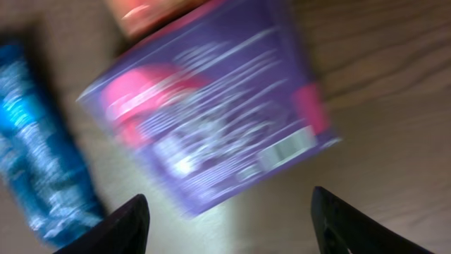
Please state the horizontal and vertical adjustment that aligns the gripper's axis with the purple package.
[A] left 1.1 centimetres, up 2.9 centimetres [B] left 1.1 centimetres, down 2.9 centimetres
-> A
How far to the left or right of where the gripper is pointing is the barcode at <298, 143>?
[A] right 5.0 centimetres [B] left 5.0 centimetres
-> A
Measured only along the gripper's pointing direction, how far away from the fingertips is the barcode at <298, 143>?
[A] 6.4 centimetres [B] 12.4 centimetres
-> A
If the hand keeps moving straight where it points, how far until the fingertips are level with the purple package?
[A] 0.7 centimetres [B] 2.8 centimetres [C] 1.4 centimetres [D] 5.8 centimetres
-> D
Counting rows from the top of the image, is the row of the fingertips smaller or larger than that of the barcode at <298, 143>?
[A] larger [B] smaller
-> A
